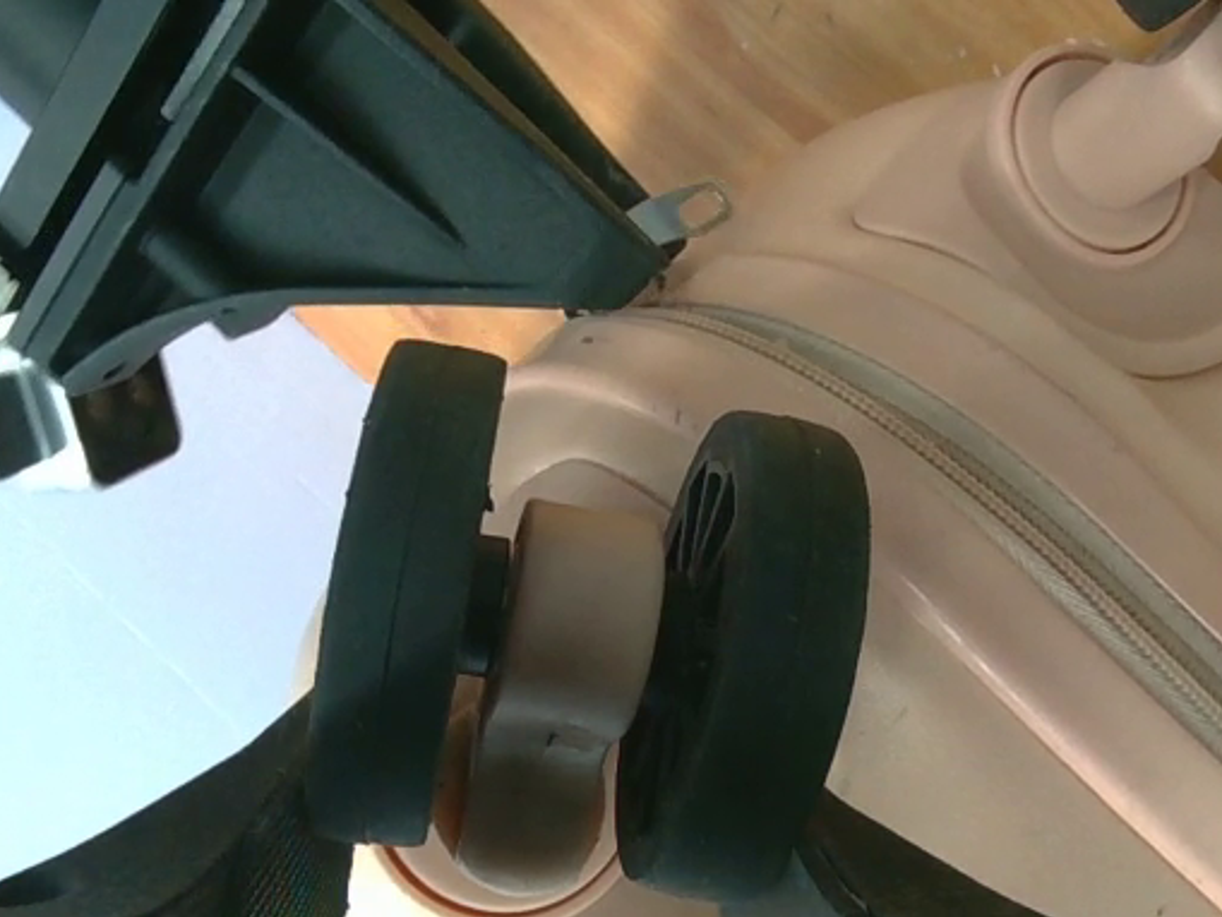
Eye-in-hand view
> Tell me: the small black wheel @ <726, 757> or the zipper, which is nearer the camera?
The small black wheel.
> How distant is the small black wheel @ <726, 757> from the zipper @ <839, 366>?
10.9cm.
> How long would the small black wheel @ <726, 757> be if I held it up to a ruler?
4.8cm.
